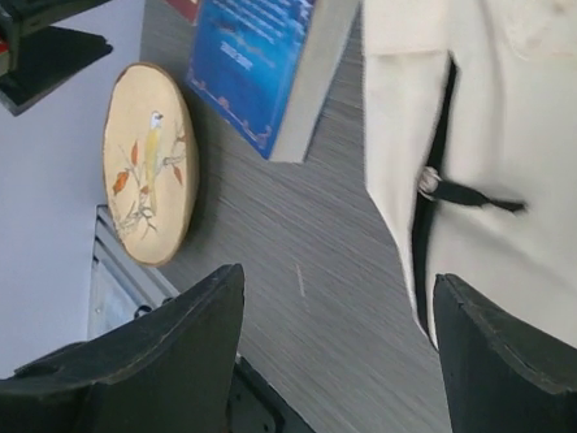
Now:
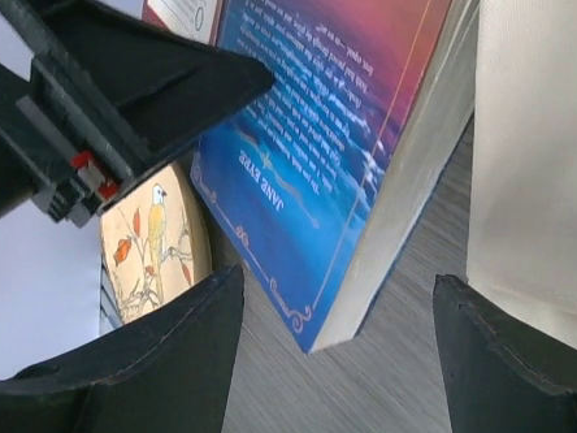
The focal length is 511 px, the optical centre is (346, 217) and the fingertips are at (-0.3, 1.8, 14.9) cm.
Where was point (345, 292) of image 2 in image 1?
[293, 106]
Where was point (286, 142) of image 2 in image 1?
[253, 20]
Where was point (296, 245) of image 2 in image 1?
[260, 86]
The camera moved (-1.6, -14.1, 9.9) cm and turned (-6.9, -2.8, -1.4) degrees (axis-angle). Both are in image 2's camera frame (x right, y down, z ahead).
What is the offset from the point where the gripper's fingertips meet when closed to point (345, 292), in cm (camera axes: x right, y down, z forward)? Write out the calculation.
In image 1: (293, 106)
Lens distortion: small
Corrected for the turn = (293, 106) rotated by (6.9, 2.8, 1.4) degrees = (320, 39)
Parallax in y = 39 − 292 = -253 px
Pixels from centre = 39 − 217 = -178 px
Depth = (focal length × move down − pixels from centre × move ahead) / parallax = (511 × (-14.1) − (-178) × 9.9) / (-253) = (-7205.1 − (-1762.2)) / (-253) = -5442.9 / (-253) = 21.5 cm
Right of the camera = (x − centre x) × depth / focal length = (345 − 346) × 21.5 / 511 = 0.0 cm
Down from the camera = (y − centre y) × depth / focal length = (292 − 217) × 21.5 / 511 = 3.2 cm
From the fingertips = (right, down, depth) − fingertips = (0.0, 3.2, 21.5) − (-0.3, 1.8, 14.9) = (0.3, 1.4, 6.6) cm
Between the fingers? no
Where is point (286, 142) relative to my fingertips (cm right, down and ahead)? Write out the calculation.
In image 1: (253, 20)
Lens distortion: small
Corrected for the turn = (253, 20) rotated by (6.9, 2.8, 1.4) degrees = (280, -55)
Parallax in y = -55 − 142 = -197 px
Pixels from centre = -55 − 217 = -272 px
Depth = (focal length × move down − pixels from centre × move ahead) / parallax = (511 × (-14.1) − (-272) × 9.9) / (-197) = (-7205.1 − (-2692.8)) / (-197) = -4512.3 / (-197) = 22.9 cm
Right of the camera = (x − centre x) × depth / focal length = (286 − 346) × 22.9 / 511 = -2.7 cm
Down from the camera = (y − centre y) × depth / focal length = (142 − 217) × 22.9 / 511 = -3.4 cm
From the fingertips = (right, down, depth) − fingertips = (-2.7, -3.4, 22.9) − (-0.3, 1.8, 14.9) = (-2.4, -5.2, 8.0) cm
Between the fingers? no
